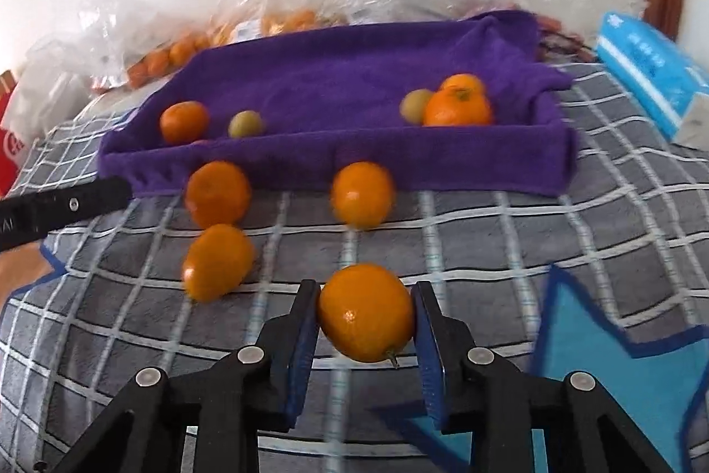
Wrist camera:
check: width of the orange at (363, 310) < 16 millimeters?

No

